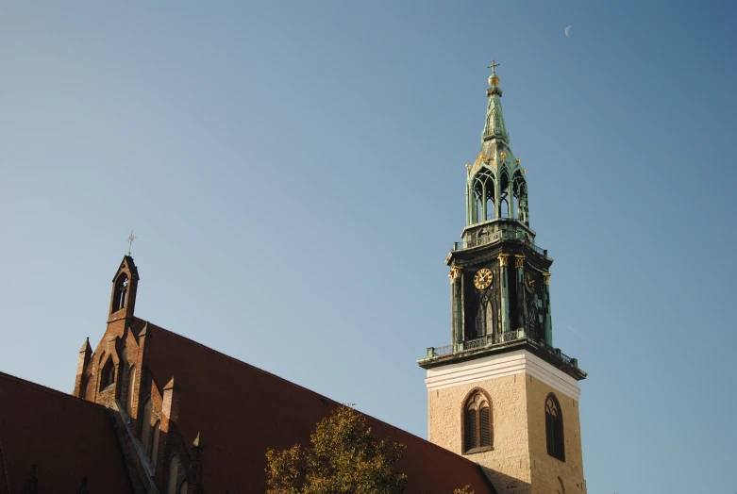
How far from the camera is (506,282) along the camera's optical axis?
157 feet

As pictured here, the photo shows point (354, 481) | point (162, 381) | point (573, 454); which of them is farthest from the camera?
point (573, 454)

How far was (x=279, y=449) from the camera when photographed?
3238cm

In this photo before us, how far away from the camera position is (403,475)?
25.7 metres

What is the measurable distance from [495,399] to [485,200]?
11.2 m

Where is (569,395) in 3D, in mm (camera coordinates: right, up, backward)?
(10171, -7521, -49125)

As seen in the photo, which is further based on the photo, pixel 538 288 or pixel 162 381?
pixel 538 288

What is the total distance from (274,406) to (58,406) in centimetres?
879

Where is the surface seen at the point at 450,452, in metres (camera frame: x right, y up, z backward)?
(3.76, -9.41, -44.50)

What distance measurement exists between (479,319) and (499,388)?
388 centimetres

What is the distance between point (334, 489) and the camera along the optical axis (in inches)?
948

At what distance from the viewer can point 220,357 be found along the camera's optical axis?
3322 centimetres

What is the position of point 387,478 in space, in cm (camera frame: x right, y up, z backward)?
(47, -581, -2436)

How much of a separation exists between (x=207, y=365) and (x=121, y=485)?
5.92 meters

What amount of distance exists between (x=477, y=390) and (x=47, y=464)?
2568cm

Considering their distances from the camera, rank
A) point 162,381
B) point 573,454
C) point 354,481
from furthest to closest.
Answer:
point 573,454 > point 162,381 > point 354,481

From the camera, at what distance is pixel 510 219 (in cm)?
4972

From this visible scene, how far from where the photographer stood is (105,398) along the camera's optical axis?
96.8 feet

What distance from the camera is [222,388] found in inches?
1252

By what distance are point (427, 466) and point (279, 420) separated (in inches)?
372

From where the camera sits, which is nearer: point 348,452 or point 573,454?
point 348,452

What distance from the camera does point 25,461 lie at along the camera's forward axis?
81.9ft
